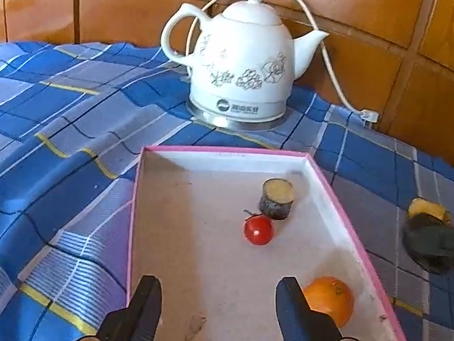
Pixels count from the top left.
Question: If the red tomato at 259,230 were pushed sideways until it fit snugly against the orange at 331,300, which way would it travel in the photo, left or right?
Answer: right

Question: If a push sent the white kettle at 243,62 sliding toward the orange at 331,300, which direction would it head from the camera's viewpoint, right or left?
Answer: right

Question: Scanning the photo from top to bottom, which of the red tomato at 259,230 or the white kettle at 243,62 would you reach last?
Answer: the red tomato

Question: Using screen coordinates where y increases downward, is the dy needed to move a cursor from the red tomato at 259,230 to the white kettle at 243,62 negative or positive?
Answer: negative

